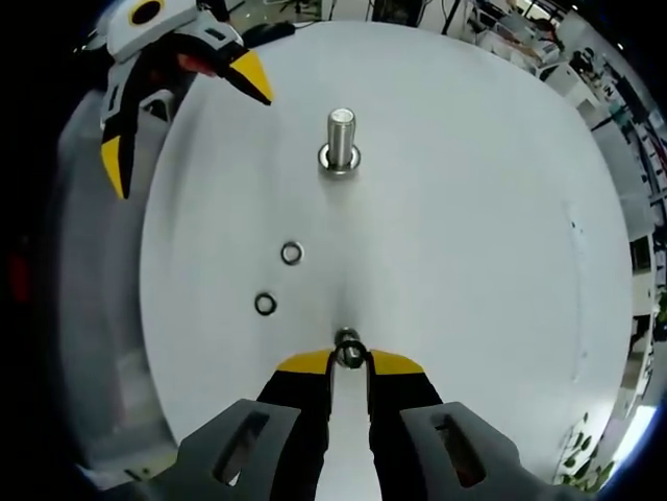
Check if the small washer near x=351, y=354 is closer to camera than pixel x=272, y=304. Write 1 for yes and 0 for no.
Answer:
1
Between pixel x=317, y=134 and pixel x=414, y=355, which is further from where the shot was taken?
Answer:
pixel x=317, y=134
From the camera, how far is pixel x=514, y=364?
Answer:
~16.2 cm
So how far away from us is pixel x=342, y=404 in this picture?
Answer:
~15.5 cm
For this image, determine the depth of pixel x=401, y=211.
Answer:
~18.5 cm
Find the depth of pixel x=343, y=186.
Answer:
~18.8 cm
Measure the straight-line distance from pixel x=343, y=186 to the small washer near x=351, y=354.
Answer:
~13.6 cm
